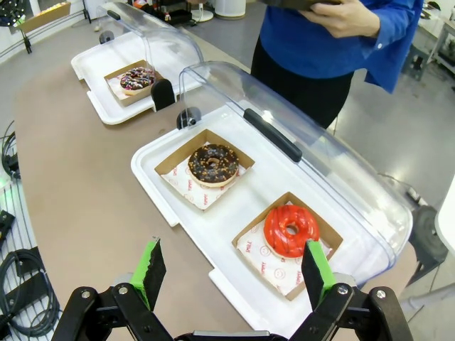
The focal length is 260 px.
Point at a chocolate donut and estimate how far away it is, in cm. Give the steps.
Pixel: (214, 163)
Opposite edges: (188, 165), (238, 165)
Apparent size = 238 - 188 = 50 px
True size ≈ 9.3 cm
Depth = focal length × true size / apparent size = 260 × 9.3 / 50 = 48.4 cm
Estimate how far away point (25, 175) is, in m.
0.48
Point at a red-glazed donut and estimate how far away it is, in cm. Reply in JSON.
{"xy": [293, 217], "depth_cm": 40.9}
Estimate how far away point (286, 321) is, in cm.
34.8
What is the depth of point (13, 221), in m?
0.56
